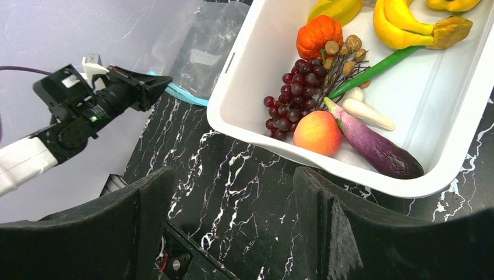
### How far left/right must the TCP travel to sit in line with the food seen at (292, 102), in inches?
right: 3.6 inches

### Can you tell how far the food seen at (292, 102) is from the camera, in inches?
17.5 inches

